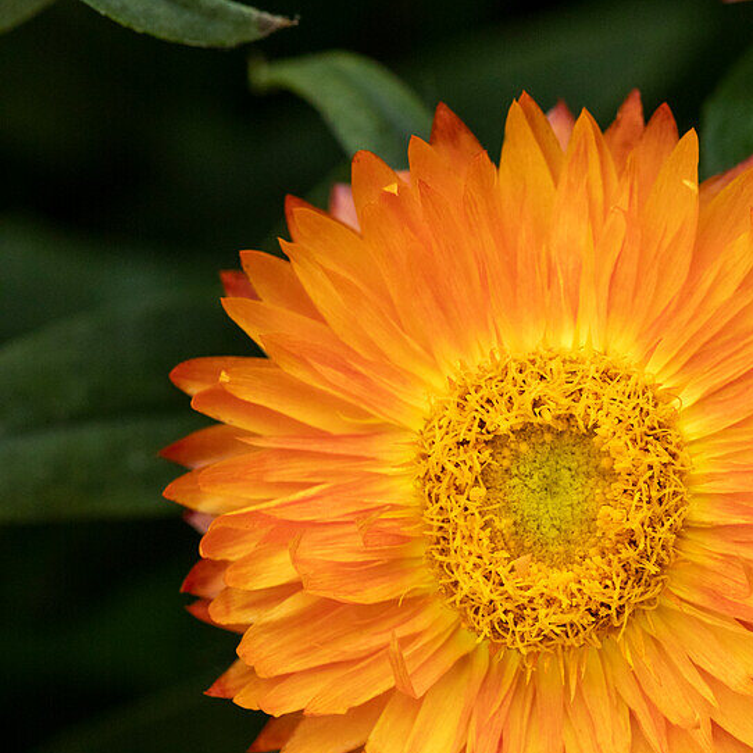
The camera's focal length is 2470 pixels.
What depth does the camera see the orange strawflower at 559,495 at?
17.3cm
Tell me the distance between the camera and the yellow center disc at 550,496.
17.3cm
Please determine how far apart the orange strawflower at 559,495 and the spot at 671,599 are.
1.1cm
What's the straight distance from the spot at 295,410 over to the yellow center disc at 550,496?
2.0cm
Depth reading at the spot at 671,599?
17.0cm
